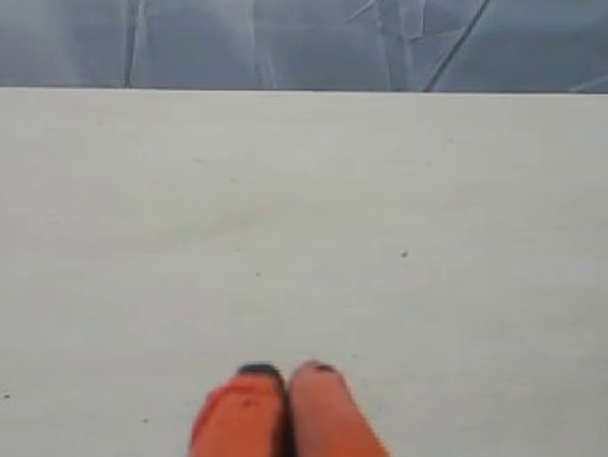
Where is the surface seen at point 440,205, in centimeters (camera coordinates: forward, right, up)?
(56.0, 8.7, 1.5)

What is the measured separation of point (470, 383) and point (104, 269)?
208 millimetres

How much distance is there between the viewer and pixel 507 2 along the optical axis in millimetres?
828

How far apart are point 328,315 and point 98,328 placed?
11.7 centimetres

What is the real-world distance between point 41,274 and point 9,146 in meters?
0.17

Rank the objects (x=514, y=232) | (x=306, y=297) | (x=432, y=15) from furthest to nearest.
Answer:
(x=432, y=15), (x=514, y=232), (x=306, y=297)

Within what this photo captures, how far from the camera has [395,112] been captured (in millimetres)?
682

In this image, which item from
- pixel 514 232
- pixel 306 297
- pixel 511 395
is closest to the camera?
pixel 511 395

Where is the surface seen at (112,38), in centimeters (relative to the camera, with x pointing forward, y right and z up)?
(82.7, -18.3, 18.2)

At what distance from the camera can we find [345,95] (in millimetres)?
707

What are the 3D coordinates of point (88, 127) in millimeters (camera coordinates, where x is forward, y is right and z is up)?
(642, -160, 75)

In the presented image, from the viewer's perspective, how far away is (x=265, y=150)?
2.031ft

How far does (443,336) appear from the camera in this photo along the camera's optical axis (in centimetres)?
44.6

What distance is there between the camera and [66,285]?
0.47m

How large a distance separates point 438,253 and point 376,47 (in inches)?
15.28

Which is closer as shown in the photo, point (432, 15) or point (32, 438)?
point (32, 438)

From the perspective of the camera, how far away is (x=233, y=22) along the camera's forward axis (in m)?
0.83

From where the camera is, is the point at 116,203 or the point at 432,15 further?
the point at 432,15

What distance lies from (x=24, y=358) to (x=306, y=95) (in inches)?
14.10

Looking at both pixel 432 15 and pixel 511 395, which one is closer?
pixel 511 395

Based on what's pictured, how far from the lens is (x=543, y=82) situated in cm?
87.2

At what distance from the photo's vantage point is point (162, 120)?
25.89 inches

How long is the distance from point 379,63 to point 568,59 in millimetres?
183
